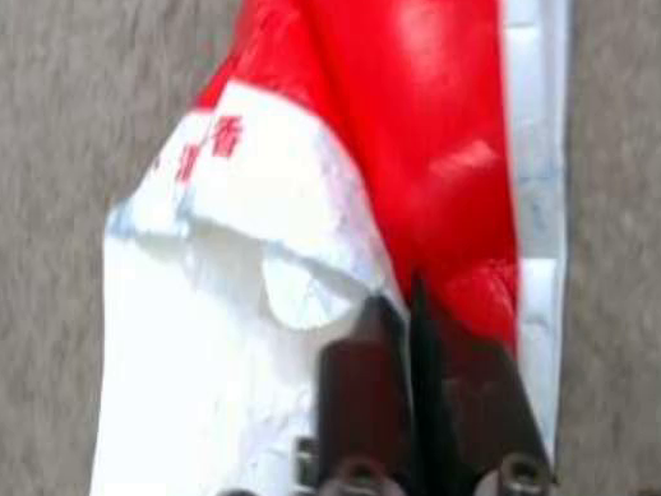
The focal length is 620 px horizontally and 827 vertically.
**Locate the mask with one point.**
I don't see the mask anywhere in the frame.

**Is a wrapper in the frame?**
yep

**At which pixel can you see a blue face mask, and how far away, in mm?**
I can't find the blue face mask in this picture.

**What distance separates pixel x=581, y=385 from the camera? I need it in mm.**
105mm

